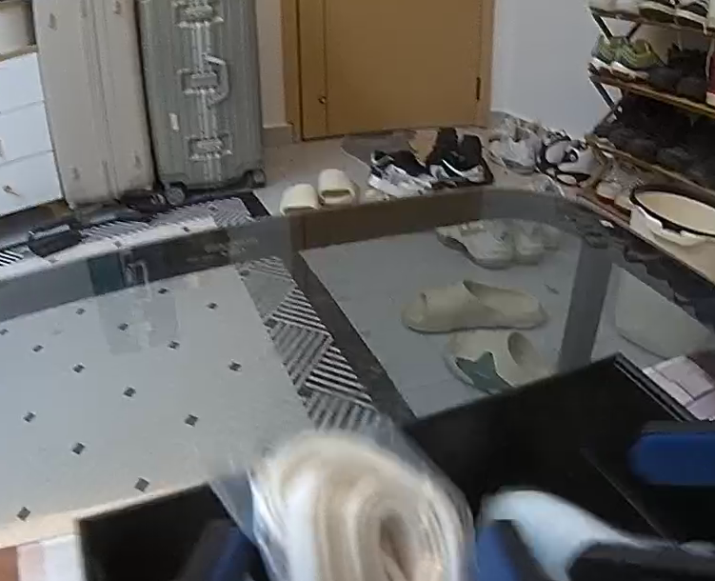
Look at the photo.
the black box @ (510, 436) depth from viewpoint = 18 cm
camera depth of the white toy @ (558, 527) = 12 cm
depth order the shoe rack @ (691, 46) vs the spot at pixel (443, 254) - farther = The shoe rack @ (691, 46)
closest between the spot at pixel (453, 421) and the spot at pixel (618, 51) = The spot at pixel (453, 421)
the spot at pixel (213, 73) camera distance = 162 cm
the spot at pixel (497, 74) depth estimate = 250 cm
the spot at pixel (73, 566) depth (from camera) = 19 cm
